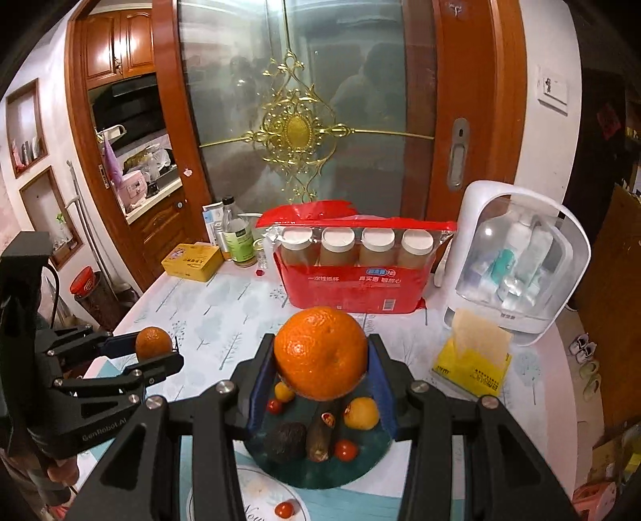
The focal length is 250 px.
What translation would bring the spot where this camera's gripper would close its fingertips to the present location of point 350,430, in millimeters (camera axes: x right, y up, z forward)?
(44, -205, 197)

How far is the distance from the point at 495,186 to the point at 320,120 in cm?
37.5

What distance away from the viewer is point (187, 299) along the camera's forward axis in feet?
1.886

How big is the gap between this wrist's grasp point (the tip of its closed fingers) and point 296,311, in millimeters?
407

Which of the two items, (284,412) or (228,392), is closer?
(228,392)

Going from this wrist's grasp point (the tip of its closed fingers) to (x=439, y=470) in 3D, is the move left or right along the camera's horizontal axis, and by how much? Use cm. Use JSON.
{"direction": "right", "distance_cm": 2.9}

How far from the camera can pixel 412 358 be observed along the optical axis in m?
0.420

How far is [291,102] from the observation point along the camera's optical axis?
0.438 metres

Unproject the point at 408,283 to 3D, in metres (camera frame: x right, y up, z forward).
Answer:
(0.154, -0.013, 0.418)

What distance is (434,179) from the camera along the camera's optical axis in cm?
46.1

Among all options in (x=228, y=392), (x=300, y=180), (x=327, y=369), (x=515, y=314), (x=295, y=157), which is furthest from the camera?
(x=300, y=180)

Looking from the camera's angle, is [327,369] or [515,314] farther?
[515,314]

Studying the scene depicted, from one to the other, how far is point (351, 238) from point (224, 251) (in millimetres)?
434

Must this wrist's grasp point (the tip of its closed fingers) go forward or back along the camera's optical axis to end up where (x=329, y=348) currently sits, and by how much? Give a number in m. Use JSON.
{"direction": "back", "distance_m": 0.026}

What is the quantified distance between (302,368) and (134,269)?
4.961 feet

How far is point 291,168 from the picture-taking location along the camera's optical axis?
55.6 centimetres

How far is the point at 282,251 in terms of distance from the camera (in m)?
0.412

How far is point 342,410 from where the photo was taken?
34.8 cm

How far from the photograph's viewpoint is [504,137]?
0.323 meters

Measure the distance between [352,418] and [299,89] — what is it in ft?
2.039

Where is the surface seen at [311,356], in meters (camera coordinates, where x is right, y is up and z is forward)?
(-0.004, -0.035, 0.101)

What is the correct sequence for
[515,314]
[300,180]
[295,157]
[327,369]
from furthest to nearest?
[300,180], [295,157], [515,314], [327,369]

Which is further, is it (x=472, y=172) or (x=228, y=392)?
(x=472, y=172)

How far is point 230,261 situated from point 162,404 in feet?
2.164

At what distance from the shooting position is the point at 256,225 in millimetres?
404

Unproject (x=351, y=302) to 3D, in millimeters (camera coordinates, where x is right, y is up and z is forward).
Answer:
(59, -53, 481)

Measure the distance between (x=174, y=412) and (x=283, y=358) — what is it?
0.054 meters
